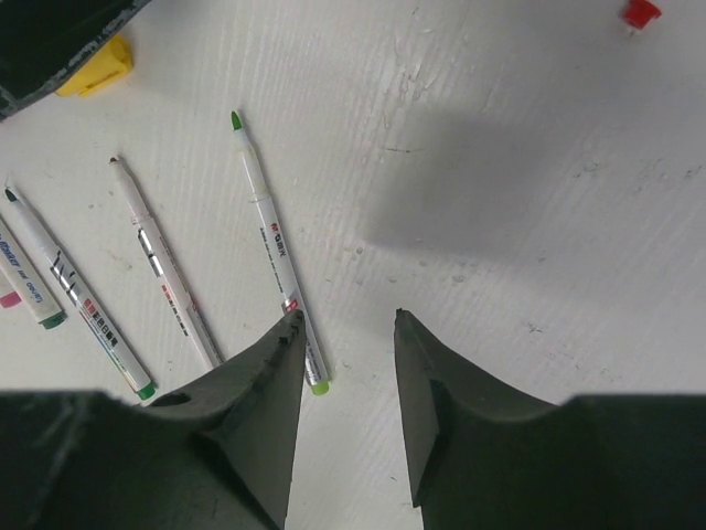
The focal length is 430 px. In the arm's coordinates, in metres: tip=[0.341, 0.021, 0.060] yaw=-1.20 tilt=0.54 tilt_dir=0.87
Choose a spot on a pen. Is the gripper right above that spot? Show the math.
Pen: pixel (270, 229)
Spot straight below the gripper: (377, 272)
Offset right in the image ≈ -0.046 m
Offset up in the image ≈ 0.018 m
Image right, in the arm's axes = (cos(yaw), sin(yaw)) = (cos(-1.20), sin(-1.20)) = (0.362, -0.932)
Image up, in the arm's axes = (-sin(yaw), cos(yaw)) = (0.932, 0.362)
Move = offset right × image right + offset up × image up = -0.046 × (0.362, -0.932) + 0.018 × (0.932, 0.362) = (0.000, 0.049) m
Goal = tip + move = (0.341, 0.021) + (0.000, 0.049) = (0.341, 0.070) m
Distance to move = √(0.000² + 0.049²) = 0.049 m
Lined up (within 0.02 m)? 0.049 ≥ 0.02, so no
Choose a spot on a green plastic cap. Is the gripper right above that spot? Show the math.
Green plastic cap: pixel (320, 389)
Spot straight below the gripper: (377, 272)
Offset right in the image ≈ -0.028 m
Offset up in the image ≈ -0.066 m
Image right, in the arm's axes = (cos(yaw), sin(yaw)) = (cos(-1.20), sin(-1.20)) = (0.362, -0.932)
Image up, in the arm's axes = (-sin(yaw), cos(yaw)) = (0.932, 0.362)
Move = offset right × image right + offset up × image up = -0.028 × (0.362, -0.932) + (-0.066) × (0.932, 0.362) = (-0.072, 0.002) m
Goal = tip + move = (0.341, 0.021) + (-0.072, 0.002) = (0.269, 0.023) m
Distance to move = √((-0.072)² + 0.002²) = 0.072 m
Lined up (within 0.02 m)? 0.072 ≥ 0.02, so no
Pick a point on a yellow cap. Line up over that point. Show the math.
Yellow cap: pixel (111, 63)
Spot straight below the gripper: (377, 272)
Offset right in the image ≈ -0.109 m
Offset up in the image ≈ 0.083 m
Image right, in the arm's axes = (cos(yaw), sin(yaw)) = (cos(-1.20), sin(-1.20)) = (0.362, -0.932)
Image up, in the arm's axes = (-sin(yaw), cos(yaw)) = (0.932, 0.362)
Move = offset right × image right + offset up × image up = -0.109 × (0.362, -0.932) + 0.083 × (0.932, 0.362) = (0.038, 0.132) m
Goal = tip + move = (0.341, 0.021) + (0.038, 0.132) = (0.379, 0.153) m
Distance to move = √(0.038² + 0.132²) = 0.137 m
Lined up before the move (within 0.02 m)? 0.137 ≥ 0.02, so no
